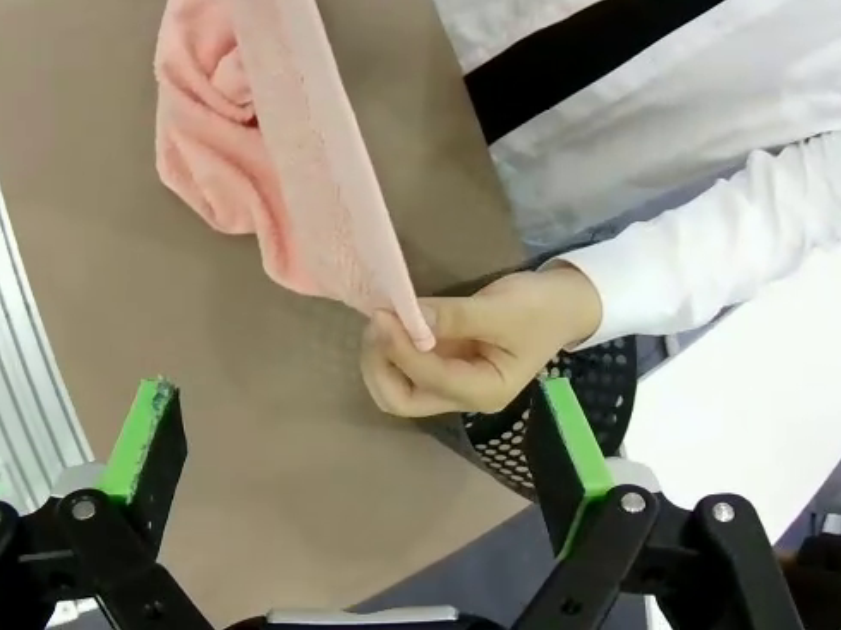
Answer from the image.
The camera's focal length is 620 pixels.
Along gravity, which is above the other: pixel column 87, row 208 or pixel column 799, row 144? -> pixel column 799, row 144
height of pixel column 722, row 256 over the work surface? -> 36.9 cm
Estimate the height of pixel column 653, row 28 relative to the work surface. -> 29.6 cm
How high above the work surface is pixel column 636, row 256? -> 35.2 cm
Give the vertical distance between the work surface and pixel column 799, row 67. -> 42.9 cm
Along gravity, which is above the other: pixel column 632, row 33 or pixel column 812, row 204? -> pixel column 812, row 204
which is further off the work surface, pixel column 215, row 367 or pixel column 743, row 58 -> pixel column 743, row 58
